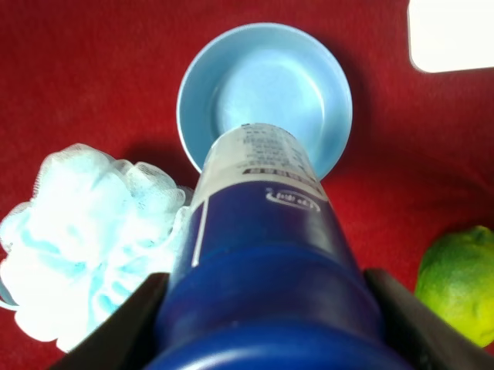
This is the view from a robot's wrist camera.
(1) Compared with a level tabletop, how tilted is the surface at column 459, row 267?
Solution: 39 deg
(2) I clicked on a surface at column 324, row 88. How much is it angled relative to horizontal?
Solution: 73 deg
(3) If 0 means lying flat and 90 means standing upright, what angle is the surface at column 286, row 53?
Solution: 74 deg
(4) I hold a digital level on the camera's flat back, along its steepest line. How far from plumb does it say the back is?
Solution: 83 deg
